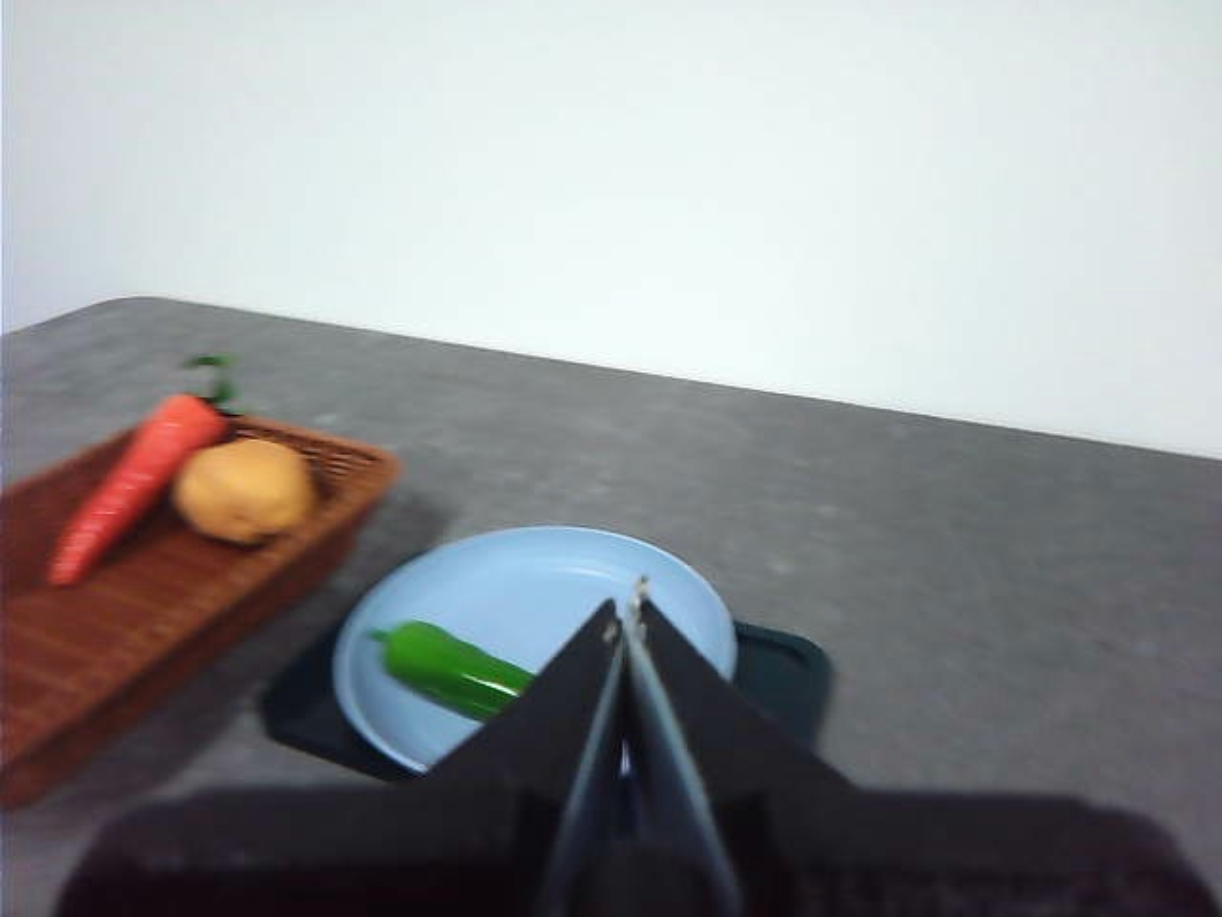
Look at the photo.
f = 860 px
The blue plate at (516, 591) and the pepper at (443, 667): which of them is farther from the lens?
blue plate
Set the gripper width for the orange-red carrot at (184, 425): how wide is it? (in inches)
1.2
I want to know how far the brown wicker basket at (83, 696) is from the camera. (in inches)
14.2
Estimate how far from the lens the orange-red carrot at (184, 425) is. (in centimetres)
54.1
